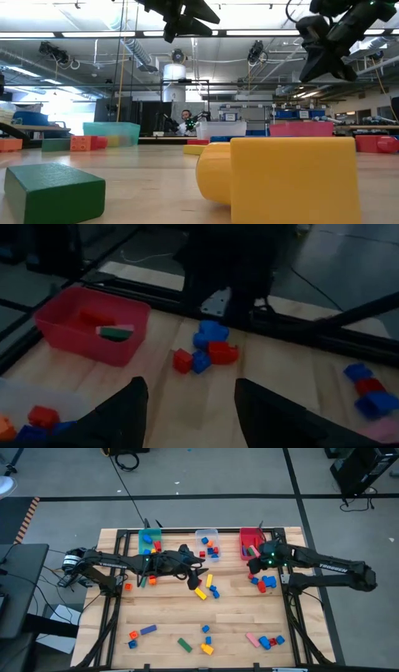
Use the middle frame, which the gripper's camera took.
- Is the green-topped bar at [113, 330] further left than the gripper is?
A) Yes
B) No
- A
